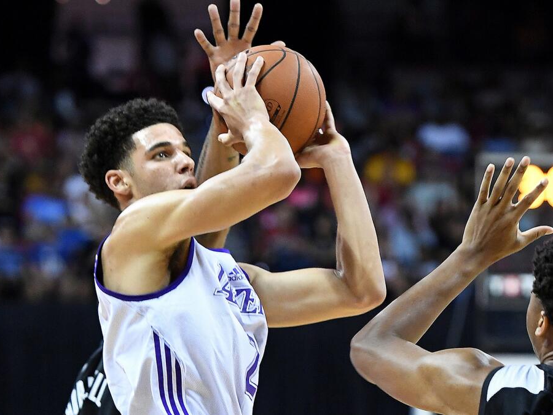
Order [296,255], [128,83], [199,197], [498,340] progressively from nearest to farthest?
[199,197] < [498,340] < [296,255] < [128,83]

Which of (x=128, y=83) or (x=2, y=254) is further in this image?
(x=128, y=83)

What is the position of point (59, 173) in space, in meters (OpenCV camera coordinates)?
(-2.26, -0.35, 19.70)

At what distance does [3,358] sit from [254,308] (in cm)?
891

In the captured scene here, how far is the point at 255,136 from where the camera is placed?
5367 millimetres

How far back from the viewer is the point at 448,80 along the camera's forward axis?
25023 mm

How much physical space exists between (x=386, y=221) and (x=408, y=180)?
1596 millimetres

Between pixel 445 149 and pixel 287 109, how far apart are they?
16415mm

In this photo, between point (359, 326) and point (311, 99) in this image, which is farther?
point (359, 326)

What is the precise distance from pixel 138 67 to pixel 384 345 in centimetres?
1924

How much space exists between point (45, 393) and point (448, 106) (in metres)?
10.6

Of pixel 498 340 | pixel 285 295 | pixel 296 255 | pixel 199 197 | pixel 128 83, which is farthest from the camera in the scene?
pixel 128 83

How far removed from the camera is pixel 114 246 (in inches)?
212

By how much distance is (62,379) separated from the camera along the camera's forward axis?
14.6 metres

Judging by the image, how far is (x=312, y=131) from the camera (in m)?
6.19

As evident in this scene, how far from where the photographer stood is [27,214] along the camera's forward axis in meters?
18.6

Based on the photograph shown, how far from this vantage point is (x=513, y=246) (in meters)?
5.45

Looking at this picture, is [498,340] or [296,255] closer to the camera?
[498,340]

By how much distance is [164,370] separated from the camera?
5368mm

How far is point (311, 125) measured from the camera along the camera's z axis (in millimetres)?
6121

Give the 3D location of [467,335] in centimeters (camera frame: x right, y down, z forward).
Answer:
(149, 100, 1470)

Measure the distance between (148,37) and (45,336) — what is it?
1063 centimetres

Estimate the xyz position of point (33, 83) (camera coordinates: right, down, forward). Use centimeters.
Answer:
(-301, -154, 2335)
